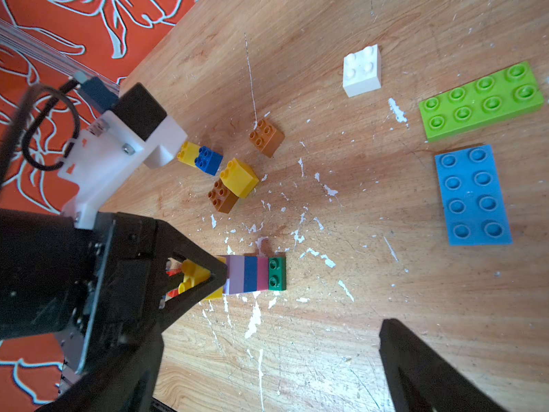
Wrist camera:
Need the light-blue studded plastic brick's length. Around 6.4 cm.
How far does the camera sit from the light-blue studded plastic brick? Around 15.8 cm.
